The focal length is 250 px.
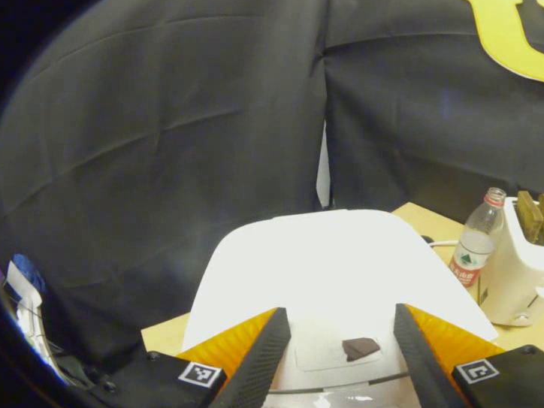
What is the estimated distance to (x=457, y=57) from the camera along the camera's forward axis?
0.267 meters

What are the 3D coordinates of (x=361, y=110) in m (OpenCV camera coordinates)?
(0.203, -0.265, 0.515)

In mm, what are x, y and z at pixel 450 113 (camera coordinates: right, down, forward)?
(328, -208, 337)

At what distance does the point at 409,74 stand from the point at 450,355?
54.3 cm

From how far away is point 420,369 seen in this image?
6.6 cm

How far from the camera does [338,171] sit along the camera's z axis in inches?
26.32

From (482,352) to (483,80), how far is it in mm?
476

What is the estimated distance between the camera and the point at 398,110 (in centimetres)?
43.6

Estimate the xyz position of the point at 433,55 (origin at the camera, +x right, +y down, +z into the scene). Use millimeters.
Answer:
(289, -350, 307)

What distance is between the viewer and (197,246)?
573 millimetres

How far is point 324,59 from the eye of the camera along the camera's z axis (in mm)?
503

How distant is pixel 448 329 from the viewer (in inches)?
3.22

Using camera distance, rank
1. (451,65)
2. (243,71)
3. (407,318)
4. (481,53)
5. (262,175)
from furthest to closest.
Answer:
(262,175) → (243,71) → (451,65) → (481,53) → (407,318)

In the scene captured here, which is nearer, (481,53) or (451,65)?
(481,53)

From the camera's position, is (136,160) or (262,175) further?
(262,175)

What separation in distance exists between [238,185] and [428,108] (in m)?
0.461

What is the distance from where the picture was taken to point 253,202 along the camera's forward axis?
1.924 ft

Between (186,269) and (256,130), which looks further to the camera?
(186,269)

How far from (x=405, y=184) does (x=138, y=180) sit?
602 millimetres

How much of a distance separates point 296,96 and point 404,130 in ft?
0.864

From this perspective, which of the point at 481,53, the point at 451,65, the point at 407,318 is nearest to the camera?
the point at 407,318

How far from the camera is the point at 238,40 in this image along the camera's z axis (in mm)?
413

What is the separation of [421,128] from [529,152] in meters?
0.237
